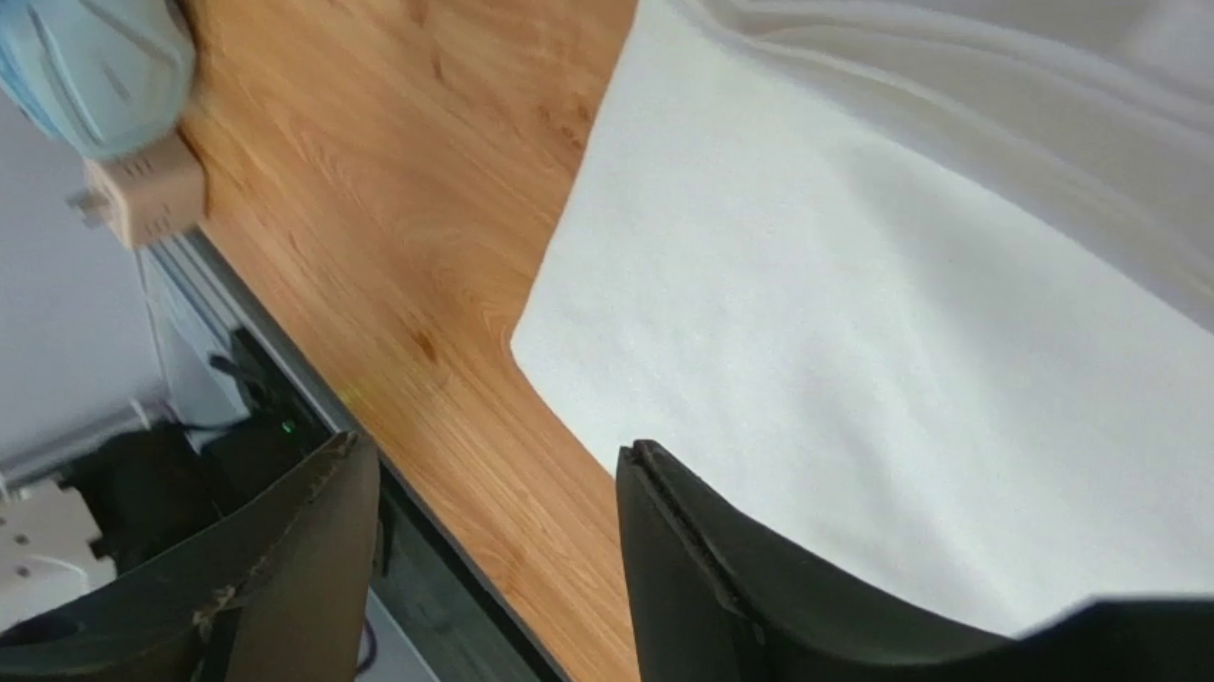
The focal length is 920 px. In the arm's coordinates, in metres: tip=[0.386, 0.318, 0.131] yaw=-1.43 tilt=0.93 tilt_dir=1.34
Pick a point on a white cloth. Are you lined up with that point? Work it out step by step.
White cloth: pixel (997, 176)
Spot straight below the gripper: (901, 229)
Offset right in the picture ≈ 0.019 m
Offset up in the picture ≈ 0.022 m
Picture right, in the arm's axes = (cos(yaw), sin(yaw)) = (cos(-1.43), sin(-1.43)) = (0.140, -0.990)
Picture up, in the arm's axes = (-sin(yaw), cos(yaw)) = (0.990, 0.140)
Move = offset right × picture right + offset up × picture up = 0.019 × (0.140, -0.990) + 0.022 × (0.990, 0.140) = (0.024, -0.016) m
Target = tip + move = (0.386, 0.318) + (0.024, -0.016) = (0.410, 0.302) m
Distance to move = √(0.024² + (-0.016)²) = 0.029 m
Lined up (within 0.02 m)? 0.029 ≥ 0.02, so no
